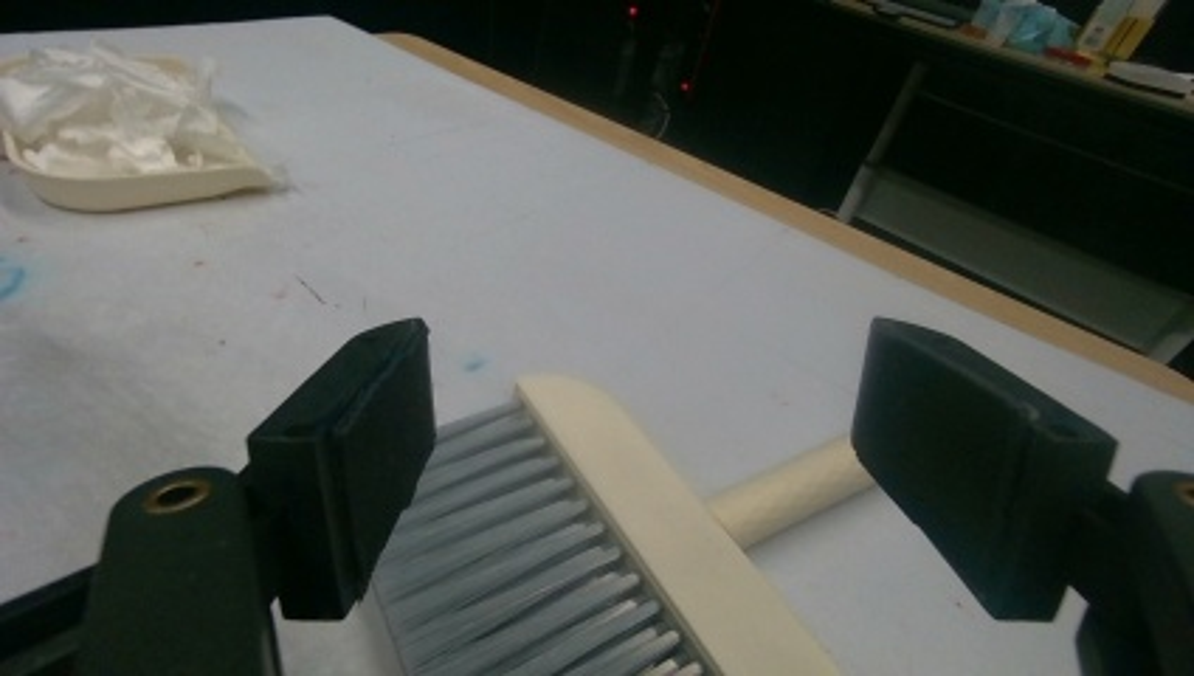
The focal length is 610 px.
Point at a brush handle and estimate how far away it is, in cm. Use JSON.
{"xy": [798, 488], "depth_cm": 23.4}
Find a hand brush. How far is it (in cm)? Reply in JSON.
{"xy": [564, 570], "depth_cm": 18.3}
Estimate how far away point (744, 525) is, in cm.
21.6
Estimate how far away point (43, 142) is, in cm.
30.6
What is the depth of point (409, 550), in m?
0.18
